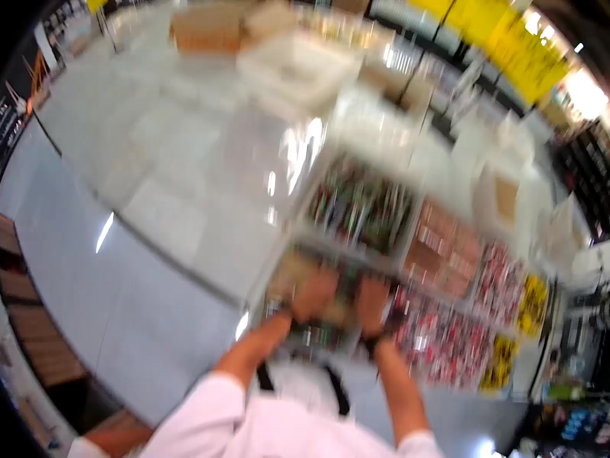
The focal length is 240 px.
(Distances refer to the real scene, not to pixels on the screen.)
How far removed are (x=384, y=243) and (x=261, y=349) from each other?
42.6 centimetres

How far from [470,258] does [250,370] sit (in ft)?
2.344

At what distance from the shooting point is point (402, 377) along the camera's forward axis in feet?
1.158

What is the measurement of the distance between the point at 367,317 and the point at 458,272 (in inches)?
13.58

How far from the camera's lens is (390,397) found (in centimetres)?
34.5

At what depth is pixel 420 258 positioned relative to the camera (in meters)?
0.615

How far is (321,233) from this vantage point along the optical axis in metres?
0.621

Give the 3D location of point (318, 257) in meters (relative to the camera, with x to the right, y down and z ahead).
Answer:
(0.040, 0.085, 0.701)

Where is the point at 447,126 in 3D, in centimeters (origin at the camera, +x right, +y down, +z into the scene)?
(61.0, -45.6, 81.7)

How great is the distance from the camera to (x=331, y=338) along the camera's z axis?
0.631m

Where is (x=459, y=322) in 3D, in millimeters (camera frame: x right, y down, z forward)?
(529, 326, 636)

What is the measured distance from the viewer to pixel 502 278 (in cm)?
59.2

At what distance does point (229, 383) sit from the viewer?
26.9cm

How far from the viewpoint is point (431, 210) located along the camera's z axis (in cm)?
64.3

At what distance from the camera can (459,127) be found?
793mm

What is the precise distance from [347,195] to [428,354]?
56.9 centimetres
